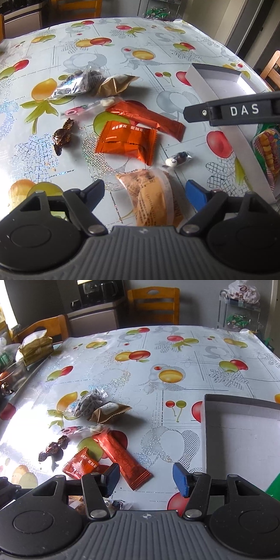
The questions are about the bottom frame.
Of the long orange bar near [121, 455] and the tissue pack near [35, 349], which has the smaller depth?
It looks like the long orange bar is nearer.
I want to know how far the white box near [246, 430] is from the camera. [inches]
The depth is 9.0 inches.
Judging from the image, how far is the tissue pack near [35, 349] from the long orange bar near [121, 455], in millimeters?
Around 594 millimeters, point to point.
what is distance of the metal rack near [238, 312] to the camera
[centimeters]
I'd say 95.6 centimeters.
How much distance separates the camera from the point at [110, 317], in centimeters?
Somewhere near 100.0 centimeters.
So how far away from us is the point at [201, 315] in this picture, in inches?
Estimated at 45.7 inches.
